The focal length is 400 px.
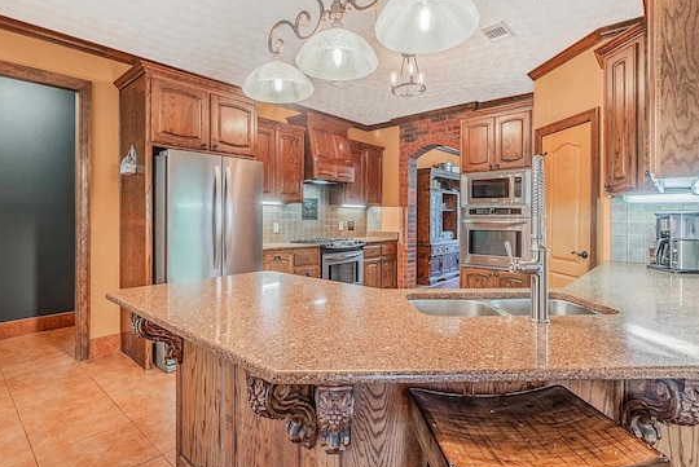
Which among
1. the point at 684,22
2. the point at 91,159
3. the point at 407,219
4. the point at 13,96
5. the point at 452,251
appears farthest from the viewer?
the point at 452,251

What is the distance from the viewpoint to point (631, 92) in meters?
2.24

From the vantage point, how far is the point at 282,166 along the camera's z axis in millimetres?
4589

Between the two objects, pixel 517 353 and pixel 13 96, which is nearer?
pixel 517 353

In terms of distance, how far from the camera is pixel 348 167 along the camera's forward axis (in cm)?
520

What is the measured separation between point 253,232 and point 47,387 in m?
1.83

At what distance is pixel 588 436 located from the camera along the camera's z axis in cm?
90

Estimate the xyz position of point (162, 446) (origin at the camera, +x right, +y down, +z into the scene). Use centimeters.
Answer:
(-99, 112, 213)

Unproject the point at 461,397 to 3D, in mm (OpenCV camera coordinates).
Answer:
(301, 441, 1093)

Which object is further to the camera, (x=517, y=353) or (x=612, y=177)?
(x=612, y=177)

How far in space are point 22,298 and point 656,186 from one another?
5.24 m

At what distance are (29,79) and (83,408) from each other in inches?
93.5

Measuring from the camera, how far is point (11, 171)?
3.85 metres

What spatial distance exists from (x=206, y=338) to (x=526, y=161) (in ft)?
12.1

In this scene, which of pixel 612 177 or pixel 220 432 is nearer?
pixel 220 432

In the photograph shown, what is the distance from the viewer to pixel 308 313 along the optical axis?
1328mm

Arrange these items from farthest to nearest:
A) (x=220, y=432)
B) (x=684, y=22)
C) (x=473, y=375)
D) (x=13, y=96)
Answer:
(x=13, y=96) > (x=220, y=432) > (x=684, y=22) > (x=473, y=375)

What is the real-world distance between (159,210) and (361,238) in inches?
116

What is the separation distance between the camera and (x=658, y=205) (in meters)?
2.76

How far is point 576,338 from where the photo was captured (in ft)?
3.50

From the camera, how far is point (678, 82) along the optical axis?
1.10m

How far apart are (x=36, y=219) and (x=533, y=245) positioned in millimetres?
4730

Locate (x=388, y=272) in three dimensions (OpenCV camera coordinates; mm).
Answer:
(540, 528, 5523)
